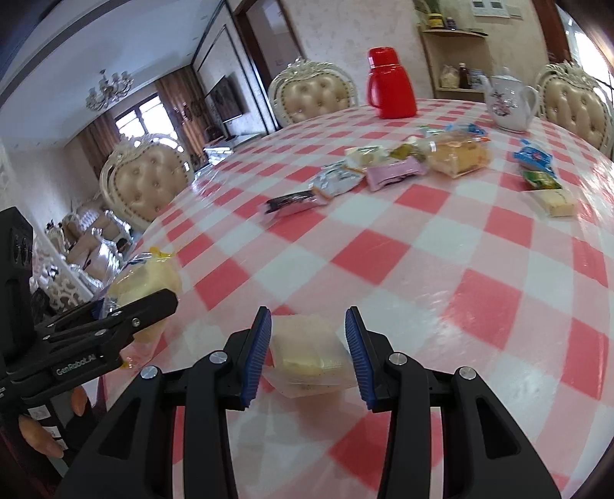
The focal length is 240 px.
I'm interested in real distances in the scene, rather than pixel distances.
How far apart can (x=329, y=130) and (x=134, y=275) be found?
654mm

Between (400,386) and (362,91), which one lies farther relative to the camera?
(362,91)

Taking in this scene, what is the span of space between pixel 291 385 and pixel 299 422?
0.038m

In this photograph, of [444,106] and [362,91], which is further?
[362,91]

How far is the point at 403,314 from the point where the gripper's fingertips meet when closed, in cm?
7.1

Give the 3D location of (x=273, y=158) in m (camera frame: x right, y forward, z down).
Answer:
(-0.086, 0.552, -0.238)

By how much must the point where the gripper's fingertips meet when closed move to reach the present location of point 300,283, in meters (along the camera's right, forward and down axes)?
(-0.008, 0.079, -0.011)

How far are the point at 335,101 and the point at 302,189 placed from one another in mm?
1220

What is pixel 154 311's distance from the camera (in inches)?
5.03

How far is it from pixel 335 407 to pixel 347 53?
1788 millimetres

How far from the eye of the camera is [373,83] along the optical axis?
0.544 m

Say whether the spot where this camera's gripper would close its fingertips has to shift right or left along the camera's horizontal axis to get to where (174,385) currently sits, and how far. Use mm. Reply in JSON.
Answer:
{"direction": "left", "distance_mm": 48}

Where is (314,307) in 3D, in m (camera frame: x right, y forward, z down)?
(0.005, 0.183, 0.042)

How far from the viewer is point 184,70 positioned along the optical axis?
352.7 centimetres

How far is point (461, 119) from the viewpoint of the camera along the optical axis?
47.2 centimetres

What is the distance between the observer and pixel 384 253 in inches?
8.05

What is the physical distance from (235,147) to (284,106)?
2.070 meters

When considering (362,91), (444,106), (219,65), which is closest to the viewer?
(444,106)

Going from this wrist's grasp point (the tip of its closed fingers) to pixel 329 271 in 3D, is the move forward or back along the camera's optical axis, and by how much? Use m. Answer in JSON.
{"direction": "forward", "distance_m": 0.079}

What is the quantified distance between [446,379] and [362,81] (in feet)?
5.580

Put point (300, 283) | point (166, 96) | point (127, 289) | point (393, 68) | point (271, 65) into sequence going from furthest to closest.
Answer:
1. point (166, 96)
2. point (271, 65)
3. point (393, 68)
4. point (300, 283)
5. point (127, 289)

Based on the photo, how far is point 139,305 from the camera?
11.9 cm

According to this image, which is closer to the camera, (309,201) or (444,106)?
(309,201)

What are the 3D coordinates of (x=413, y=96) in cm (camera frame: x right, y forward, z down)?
(32.1, 54.3, -47.6)

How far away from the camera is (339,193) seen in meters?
0.305

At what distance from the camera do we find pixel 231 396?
6.2cm

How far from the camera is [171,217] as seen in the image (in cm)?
47.2
